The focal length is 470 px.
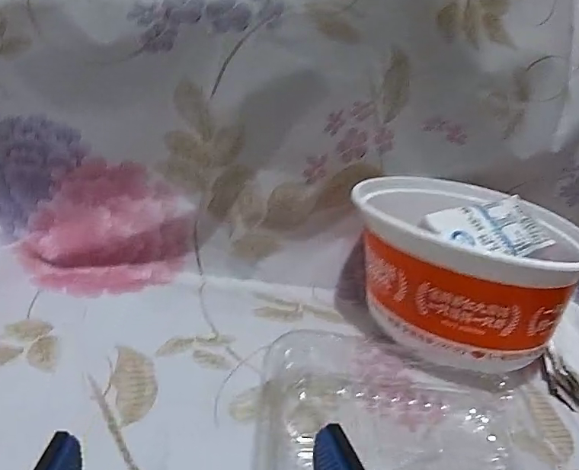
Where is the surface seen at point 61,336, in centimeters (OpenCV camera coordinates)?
(-11.3, 4.8, 21.0)

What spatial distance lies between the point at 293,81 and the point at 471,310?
147mm

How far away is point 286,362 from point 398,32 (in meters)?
0.192

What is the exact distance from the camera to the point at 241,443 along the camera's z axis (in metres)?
0.172

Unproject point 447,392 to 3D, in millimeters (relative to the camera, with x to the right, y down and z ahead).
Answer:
(83, 75, 221)

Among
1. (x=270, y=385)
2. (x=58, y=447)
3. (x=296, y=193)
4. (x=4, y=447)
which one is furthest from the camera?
(x=296, y=193)

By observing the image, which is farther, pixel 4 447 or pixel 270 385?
pixel 270 385

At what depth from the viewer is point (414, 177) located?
30.4cm

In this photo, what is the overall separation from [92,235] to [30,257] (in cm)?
4.3

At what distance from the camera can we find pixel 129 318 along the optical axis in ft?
0.760

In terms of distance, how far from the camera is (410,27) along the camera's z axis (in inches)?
9.81

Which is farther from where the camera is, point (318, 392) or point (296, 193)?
point (296, 193)

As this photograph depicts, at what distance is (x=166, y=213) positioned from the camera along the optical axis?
0.893 feet

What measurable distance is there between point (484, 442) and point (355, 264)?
0.500 feet

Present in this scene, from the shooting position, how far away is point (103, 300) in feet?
0.792

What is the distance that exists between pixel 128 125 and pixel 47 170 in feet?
0.193

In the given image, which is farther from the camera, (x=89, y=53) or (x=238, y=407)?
(x=89, y=53)

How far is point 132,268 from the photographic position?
0.901ft

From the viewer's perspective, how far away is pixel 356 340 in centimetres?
25.0

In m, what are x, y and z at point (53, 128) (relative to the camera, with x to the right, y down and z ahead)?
(-0.130, -0.066, 0.240)

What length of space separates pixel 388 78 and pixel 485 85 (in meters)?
0.069

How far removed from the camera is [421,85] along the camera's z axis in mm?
271

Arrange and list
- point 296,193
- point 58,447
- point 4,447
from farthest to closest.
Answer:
point 296,193
point 4,447
point 58,447
